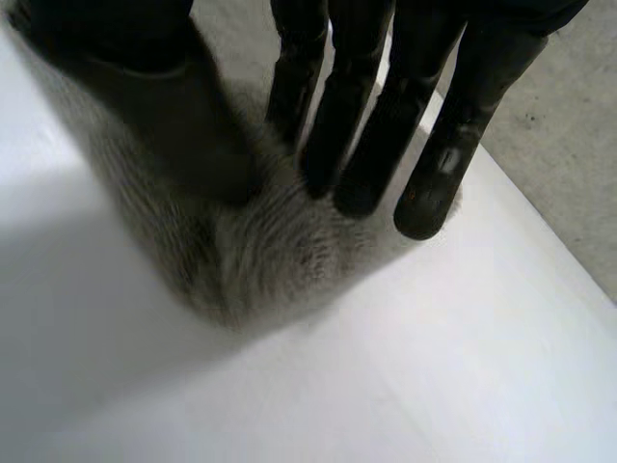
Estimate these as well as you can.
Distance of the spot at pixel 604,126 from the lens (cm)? 51.5 cm.
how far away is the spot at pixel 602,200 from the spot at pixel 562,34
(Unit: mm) 238 mm.
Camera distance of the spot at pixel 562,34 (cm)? 51.0 cm.
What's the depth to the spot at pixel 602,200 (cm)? 54.1 cm.
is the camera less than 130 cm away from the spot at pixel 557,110 Yes.
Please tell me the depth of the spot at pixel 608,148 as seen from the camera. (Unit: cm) 51.9 cm.
